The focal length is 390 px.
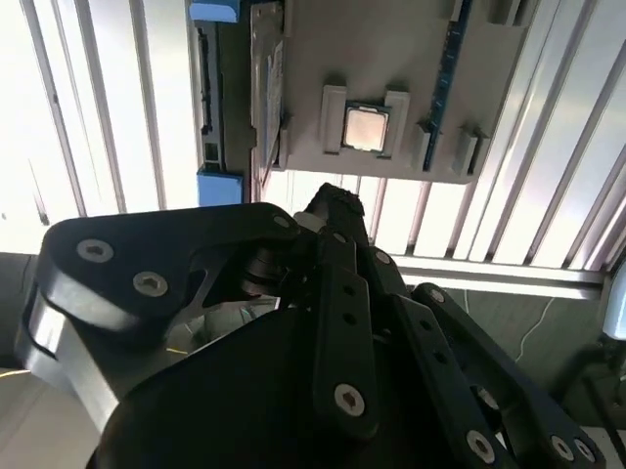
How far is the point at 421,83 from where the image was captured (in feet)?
0.957

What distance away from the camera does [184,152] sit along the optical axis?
338mm

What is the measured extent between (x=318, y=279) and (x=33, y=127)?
352 millimetres

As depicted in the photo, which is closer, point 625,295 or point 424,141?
point 424,141

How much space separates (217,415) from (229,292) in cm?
4.8

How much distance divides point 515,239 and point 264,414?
0.373 metres

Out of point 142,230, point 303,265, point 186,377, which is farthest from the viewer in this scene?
point 303,265

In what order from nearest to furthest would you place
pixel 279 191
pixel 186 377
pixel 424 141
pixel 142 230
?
pixel 186 377 < pixel 142 230 < pixel 424 141 < pixel 279 191

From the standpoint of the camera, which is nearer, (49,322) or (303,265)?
(49,322)

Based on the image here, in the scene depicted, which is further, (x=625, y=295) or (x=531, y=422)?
(x=625, y=295)

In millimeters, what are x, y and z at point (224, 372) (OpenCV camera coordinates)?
(-15, 24, 67)

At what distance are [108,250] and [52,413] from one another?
5.620 feet

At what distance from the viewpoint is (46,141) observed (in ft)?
1.104

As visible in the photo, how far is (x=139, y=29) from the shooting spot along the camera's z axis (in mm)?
288

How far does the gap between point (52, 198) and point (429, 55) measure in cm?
35.7

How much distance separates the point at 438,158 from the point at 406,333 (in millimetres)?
260

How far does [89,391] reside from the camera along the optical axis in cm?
6.7

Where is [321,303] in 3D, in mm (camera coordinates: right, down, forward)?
(2, 15, 84)

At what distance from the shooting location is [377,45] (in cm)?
27.9

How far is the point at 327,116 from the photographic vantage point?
30.0 centimetres

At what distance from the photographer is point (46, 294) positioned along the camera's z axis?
69 mm

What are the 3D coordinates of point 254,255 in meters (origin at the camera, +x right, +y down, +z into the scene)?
(-0.015, 0.006, 0.106)

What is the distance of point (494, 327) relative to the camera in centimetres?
155.8
